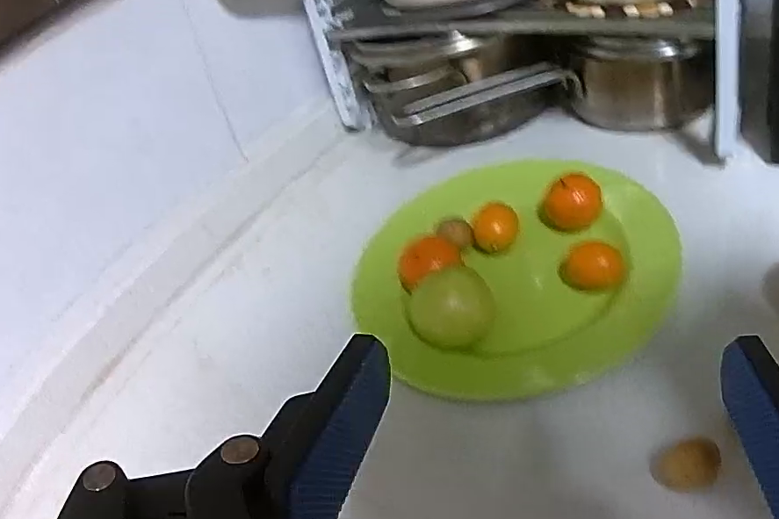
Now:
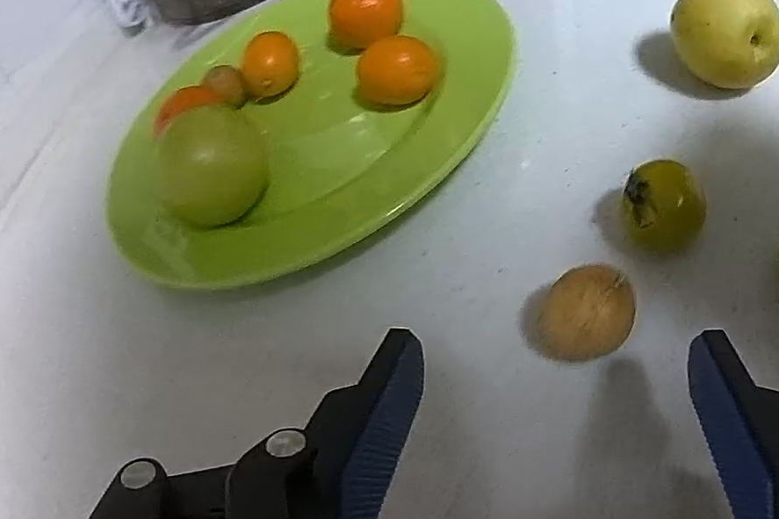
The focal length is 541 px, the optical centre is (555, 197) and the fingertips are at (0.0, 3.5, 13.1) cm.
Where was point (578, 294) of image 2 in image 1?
[690, 453]
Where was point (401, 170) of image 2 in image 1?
[589, 345]
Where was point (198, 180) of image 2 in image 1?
[446, 321]
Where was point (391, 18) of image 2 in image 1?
[592, 214]
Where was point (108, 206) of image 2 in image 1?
[352, 306]
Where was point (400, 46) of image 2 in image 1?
[600, 250]
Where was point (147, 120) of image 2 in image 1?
[388, 245]
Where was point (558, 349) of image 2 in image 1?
[671, 484]
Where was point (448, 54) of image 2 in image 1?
[632, 259]
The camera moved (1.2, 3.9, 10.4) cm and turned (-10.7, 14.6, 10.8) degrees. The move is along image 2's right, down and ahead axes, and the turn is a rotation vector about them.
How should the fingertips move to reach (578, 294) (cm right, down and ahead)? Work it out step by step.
Match in image 1: (690, 453)
Lens distortion: too large to triangulate
Depth by eye ~ 14.2 cm
Right of the camera = (x - centre x) * depth / focal length = (578 - 555) * 14.2 / 541 = 0.6 cm
Down from the camera = (y - centre y) * depth / focal length = (294 - 197) * 14.2 / 541 = 2.5 cm
From the fingertips = (right, down, depth) - fingertips = (0.6, 2.5, 14.2) - (0.0, 3.5, 13.1) = (0.6, -1.0, 1.1) cm
Between the fingers? maybe
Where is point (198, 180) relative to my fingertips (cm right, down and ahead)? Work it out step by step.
Match in image 1: (446, 321)
Lens distortion: too large to triangulate
Depth by eye ~ 17.0 cm
Right of the camera ~ -13.4 cm
Down from the camera ~ -0.6 cm
From the fingertips = (right, down, depth) - fingertips = (-13.4, -0.6, 17.0) - (0.0, 3.5, 13.1) = (-13.4, -4.1, 3.9) cm
Between the fingers? no
